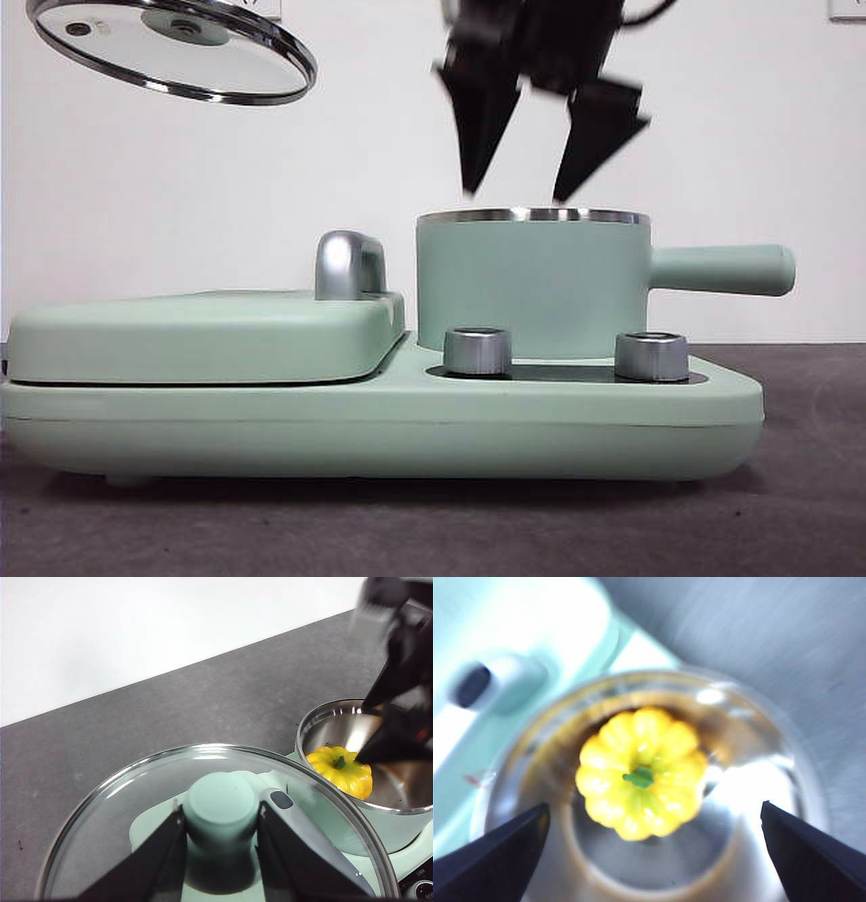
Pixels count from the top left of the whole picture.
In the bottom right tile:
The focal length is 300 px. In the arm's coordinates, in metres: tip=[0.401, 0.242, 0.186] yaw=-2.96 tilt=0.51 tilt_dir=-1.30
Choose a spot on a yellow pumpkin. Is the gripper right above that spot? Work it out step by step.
Yellow pumpkin: at (641, 773)
Going straight down, the gripper lands at: (659, 803)
Offset right in the picture ≈ -0.010 m
Offset up in the picture ≈ 0.016 m
Picture right, in the arm's axes = (cos(yaw), sin(yaw)) = (cos(-2.96), sin(-2.96)) = (-0.984, -0.181)
Picture up, in the arm's axes = (-sin(yaw), cos(yaw)) = (0.181, -0.984)
Move = offset right × picture right + offset up × picture up = -0.010 × (-0.984, -0.181) + 0.016 × (0.181, -0.984) = (0.013, -0.014) m
New position = tip + move = (0.401, 0.242) + (0.013, -0.014) = (0.414, 0.228) m
Distance to move = √(0.013² + (-0.014)²) = 0.019 m
Lined up (within 0.02 m)? 0.019 < 0.02, so yes
